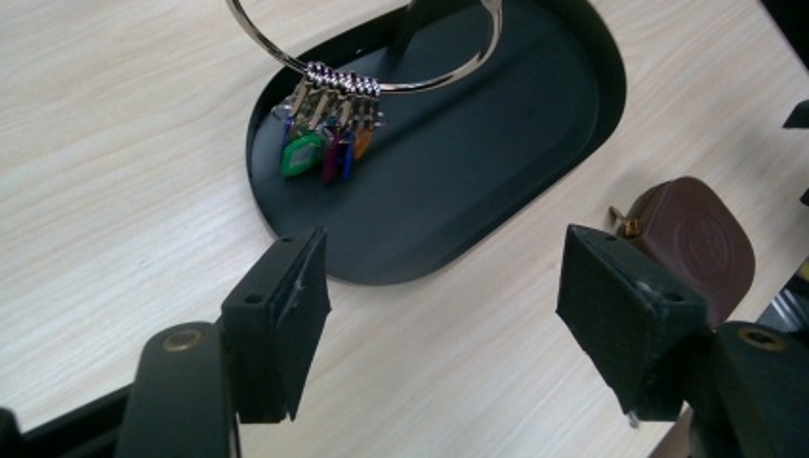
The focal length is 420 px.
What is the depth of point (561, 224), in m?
0.31
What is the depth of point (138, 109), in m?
0.24
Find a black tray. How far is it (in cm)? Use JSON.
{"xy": [481, 138], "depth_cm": 30.0}
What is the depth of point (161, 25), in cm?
25.3
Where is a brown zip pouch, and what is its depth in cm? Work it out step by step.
Pixel: (682, 226)
Edge pixels: (645, 193), (744, 291)
Span in the image = sqrt((744 - 645)^2 + (291 - 193)^2) = 139 px
True span: about 10.4 cm
Depth = focal length * true span / span in the image = 420 * 10.4 / 139 = 31.4 cm
